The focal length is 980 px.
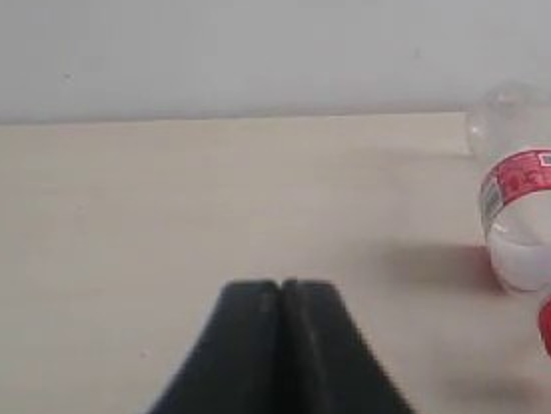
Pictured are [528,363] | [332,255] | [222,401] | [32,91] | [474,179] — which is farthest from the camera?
[32,91]

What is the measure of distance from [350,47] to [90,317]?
0.996 feet

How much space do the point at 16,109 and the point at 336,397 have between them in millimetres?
645

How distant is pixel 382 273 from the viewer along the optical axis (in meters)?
0.535

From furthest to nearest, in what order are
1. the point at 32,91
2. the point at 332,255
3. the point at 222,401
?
the point at 32,91 → the point at 332,255 → the point at 222,401

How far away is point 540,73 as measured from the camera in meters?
0.734

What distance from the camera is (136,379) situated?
1.499 feet

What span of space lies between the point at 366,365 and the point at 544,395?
0.379 meters

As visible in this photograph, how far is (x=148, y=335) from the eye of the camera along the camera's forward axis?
48.4 centimetres

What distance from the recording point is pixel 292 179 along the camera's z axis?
629 millimetres

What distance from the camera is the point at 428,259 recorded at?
1.794ft

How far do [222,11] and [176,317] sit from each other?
10.23 inches

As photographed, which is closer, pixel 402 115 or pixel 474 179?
pixel 474 179

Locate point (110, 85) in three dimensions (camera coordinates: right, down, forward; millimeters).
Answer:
(-118, -87, 698)

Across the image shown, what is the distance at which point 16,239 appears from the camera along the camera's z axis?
0.561m

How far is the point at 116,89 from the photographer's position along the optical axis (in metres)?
0.700

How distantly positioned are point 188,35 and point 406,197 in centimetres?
19.7

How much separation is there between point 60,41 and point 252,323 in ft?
1.973

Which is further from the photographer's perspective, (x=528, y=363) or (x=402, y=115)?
(x=402, y=115)

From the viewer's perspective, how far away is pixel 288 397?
9.8 centimetres

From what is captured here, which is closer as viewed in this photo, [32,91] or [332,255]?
[332,255]

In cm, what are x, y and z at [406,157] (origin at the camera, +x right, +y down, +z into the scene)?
(8.8, -3.4, 65.9)

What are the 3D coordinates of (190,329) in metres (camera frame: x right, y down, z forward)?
(-0.041, 0.059, 0.489)
